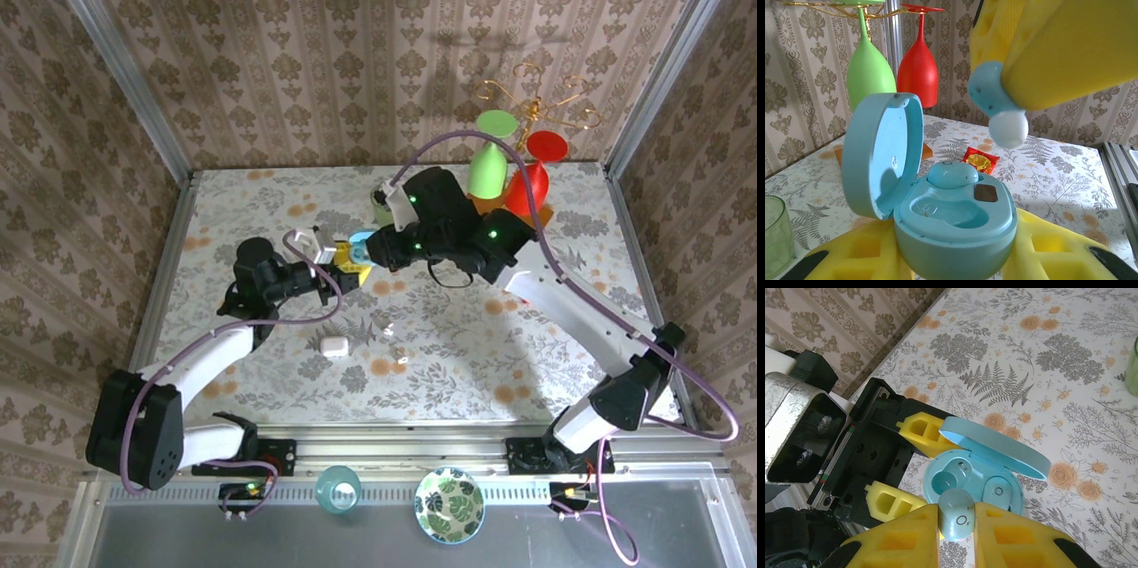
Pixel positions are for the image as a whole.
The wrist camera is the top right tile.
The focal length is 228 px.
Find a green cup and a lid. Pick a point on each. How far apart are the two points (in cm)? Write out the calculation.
Green cup: at (775, 234), depth ≈ 28.4 cm
Lid: at (882, 158), depth ≈ 7.7 cm
Difference in the image plane ≈ 23.0 cm
Depth difference = 28.4 - 7.7 = 20.7 cm
Straight-line distance = sqrt(difference in the image plane^2 + depth difference^2) = sqrt(23.0^2 + 20.7^2) = 30.9 cm
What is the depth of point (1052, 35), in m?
0.053
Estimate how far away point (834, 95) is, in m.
0.624
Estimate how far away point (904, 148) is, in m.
0.099
